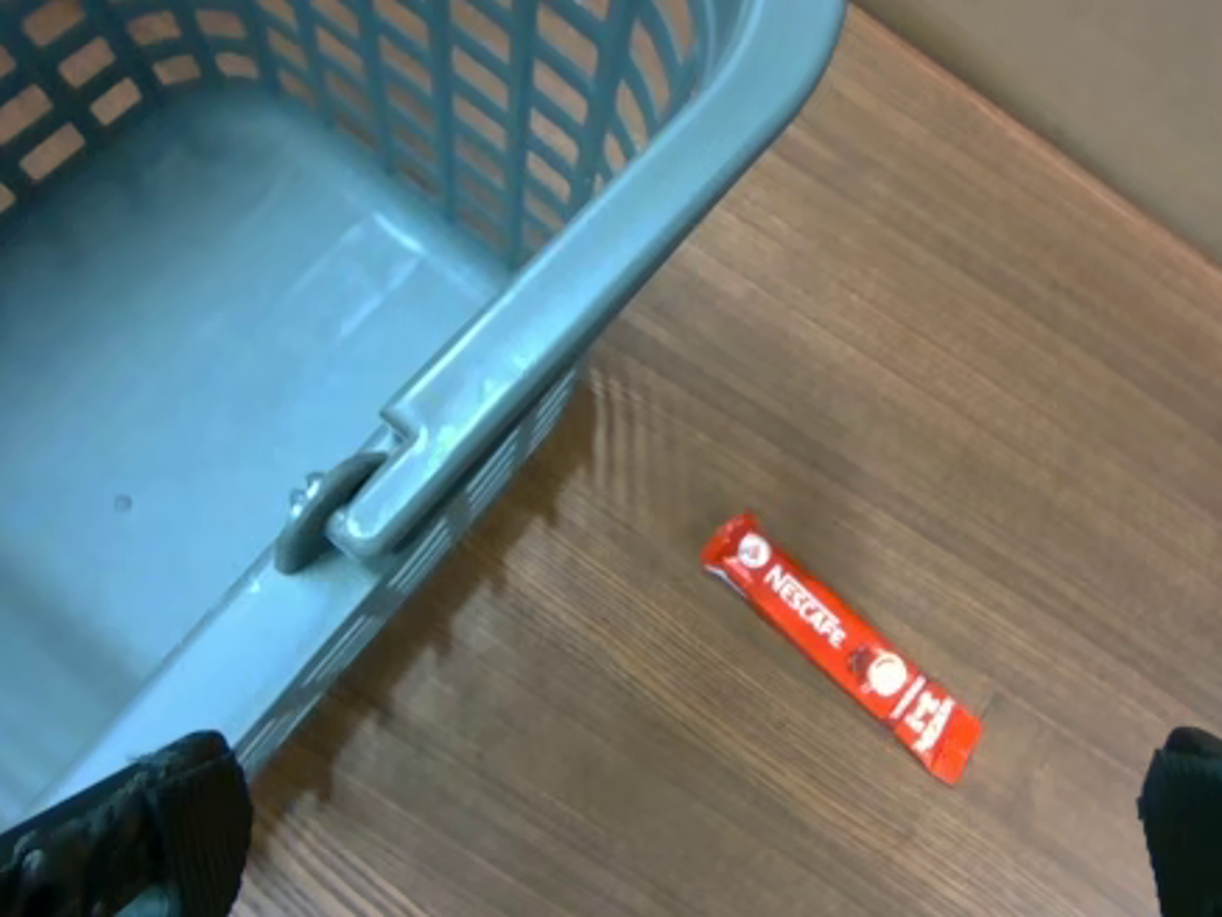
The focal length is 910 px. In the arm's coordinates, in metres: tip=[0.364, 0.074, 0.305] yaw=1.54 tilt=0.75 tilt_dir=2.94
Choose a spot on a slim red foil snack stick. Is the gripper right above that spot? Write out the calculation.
Slim red foil snack stick: at (795, 602)
Where the gripper would land: (585, 733)
Offset right in the picture ~ 0.093 m
Offset up in the picture ~ 0.059 m
Picture right, in the arm's axes = (cos(yaw), sin(yaw)) = (cos(1.54), sin(1.54)) = (0.031, 1.000)
Picture up, in the arm's axes = (-sin(yaw), cos(yaw)) = (-1.000, 0.031)
Move = offset right * picture right + offset up * picture up = 0.093 * (0.031, 1.000) + 0.059 * (-1.000, 0.031) = (-0.056, 0.095) m
Target = tip + move = (0.364, 0.074) + (-0.056, 0.095) = (0.308, 0.169) m
Length of the move = sqrt((-0.056)**2 + 0.095**2) = 0.110 m
Lined up (within 0.02 m)? 0.110 >= 0.02, so no
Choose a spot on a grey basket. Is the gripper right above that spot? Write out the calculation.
Grey basket: at (247, 205)
Where the gripper would land: (585, 733)
Offset right in the picture ~ -0.162 m
Offset up in the picture ~ 0.225 m
Picture right, in the arm's axes = (cos(yaw), sin(yaw)) = (cos(1.54), sin(1.54)) = (0.031, 1.000)
Picture up, in the arm's axes = (-sin(yaw), cos(yaw)) = (-1.000, 0.031)
Move = offset right * picture right + offset up * picture up = -0.162 * (0.031, 1.000) + 0.225 * (-1.000, 0.031) = (-0.230, -0.155) m
Target = tip + move = (0.364, 0.074) + (-0.230, -0.155) = (0.134, -0.081) m
Length of the move = sqrt((-0.230)**2 + (-0.155)**2) = 0.277 m
Lined up (within 0.02 m)? 0.277 >= 0.02, so no
